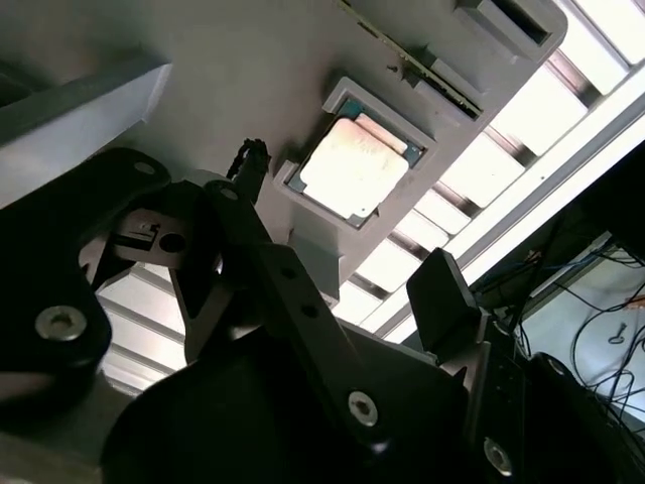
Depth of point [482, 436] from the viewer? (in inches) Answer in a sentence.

The depth is 2.8 inches.

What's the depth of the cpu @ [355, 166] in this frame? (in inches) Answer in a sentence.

Its depth is about 7.7 inches.

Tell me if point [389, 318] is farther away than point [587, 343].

No

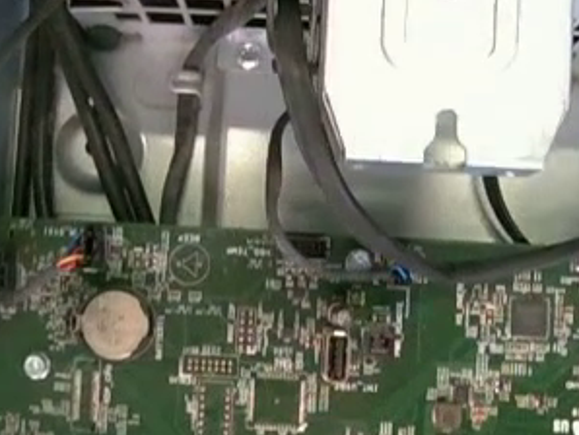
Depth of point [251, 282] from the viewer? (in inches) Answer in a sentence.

The depth is 9.0 inches.

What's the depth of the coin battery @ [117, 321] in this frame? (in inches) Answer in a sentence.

Its depth is about 8.7 inches.

